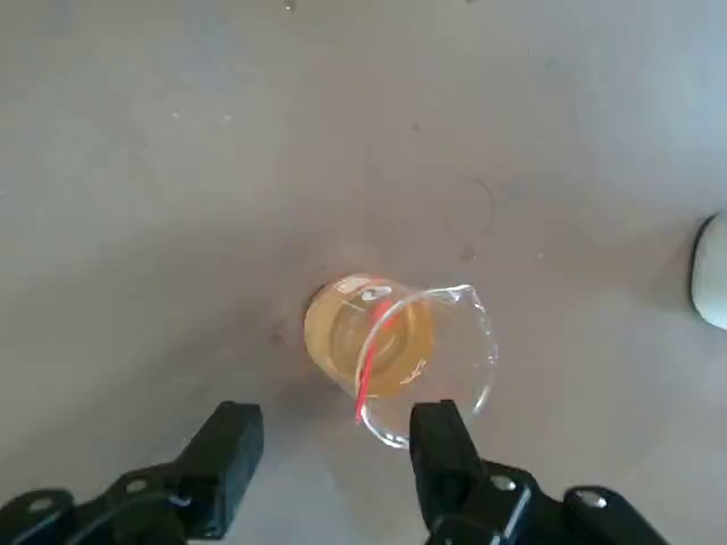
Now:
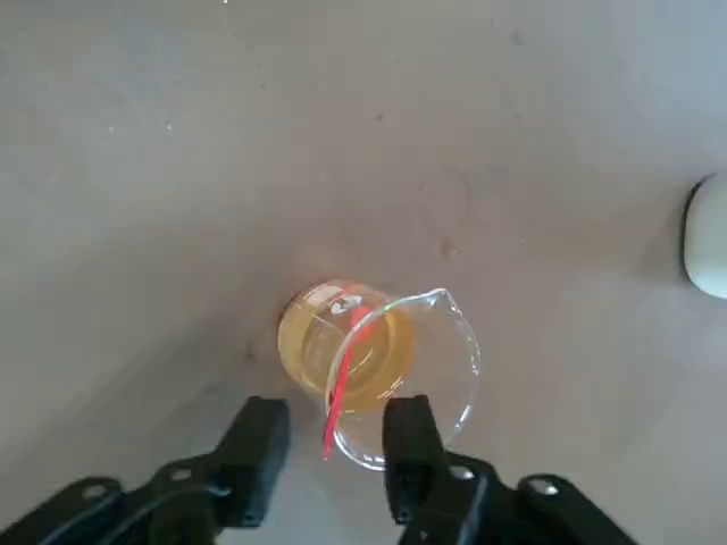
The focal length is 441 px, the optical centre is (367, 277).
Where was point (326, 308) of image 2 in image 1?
[356, 295]
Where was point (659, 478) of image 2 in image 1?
[655, 505]
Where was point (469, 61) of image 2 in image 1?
[502, 83]
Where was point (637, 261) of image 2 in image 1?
[647, 287]
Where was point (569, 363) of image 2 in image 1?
[575, 379]
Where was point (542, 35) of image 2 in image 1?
[570, 65]
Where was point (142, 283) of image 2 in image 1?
[186, 259]
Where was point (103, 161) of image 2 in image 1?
[164, 143]
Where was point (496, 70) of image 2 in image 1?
[526, 94]
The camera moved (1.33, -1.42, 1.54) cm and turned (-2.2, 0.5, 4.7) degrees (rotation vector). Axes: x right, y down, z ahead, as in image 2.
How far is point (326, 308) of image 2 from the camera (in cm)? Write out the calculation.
In image 1: (356, 295)
Lens distortion: small
Without the rotation = (356, 295) rotated by (2.2, -0.5, -4.7) degrees = (353, 279)
Shift in y = 279 - 308 = -29 px
Pixels from centre = 279 - 277 = 2 px
Depth = (focal length * move down - pixels from centre * move ahead) / shift = (441 * (-1.42) - 2 * 1.54) / (-29) = (-626.22 - 3.08) / (-29) = -629.3 / (-29) = 21.7 cm
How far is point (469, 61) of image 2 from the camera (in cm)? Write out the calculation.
In image 1: (502, 83)
Lens distortion: small
Without the rotation = (502, 83) rotated by (2.2, -0.5, -4.7) degrees = (483, 52)
Shift in x = 483 - 469 = 14 px
Pixels from centre = 483 - 367 = 116 px
Depth = (focal length * move right - pixels from centre * move ahead) / shift = (441 * 1.33 - 116 * 1.54) / 14 = (586.53 - 178.64) / 14 = 407.89 / 14 = 29.1 cm
